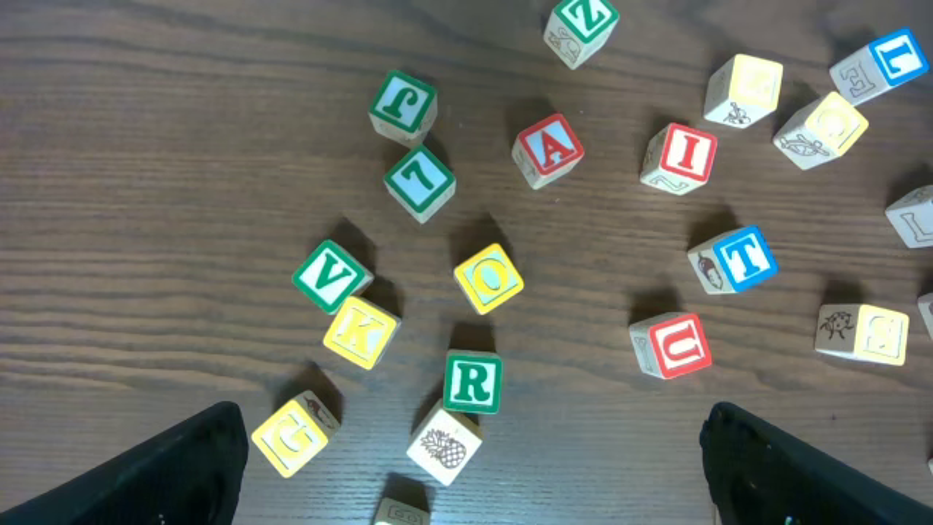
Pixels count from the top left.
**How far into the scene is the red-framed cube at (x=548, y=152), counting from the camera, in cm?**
27 centimeters.

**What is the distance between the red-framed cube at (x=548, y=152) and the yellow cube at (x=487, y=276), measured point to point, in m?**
0.08 meters.

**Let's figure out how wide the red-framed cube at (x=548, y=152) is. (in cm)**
4 centimeters.

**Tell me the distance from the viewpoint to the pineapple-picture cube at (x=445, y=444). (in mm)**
249 millimeters.

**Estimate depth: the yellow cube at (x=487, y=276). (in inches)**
10 inches.

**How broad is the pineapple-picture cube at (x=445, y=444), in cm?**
3 centimeters.

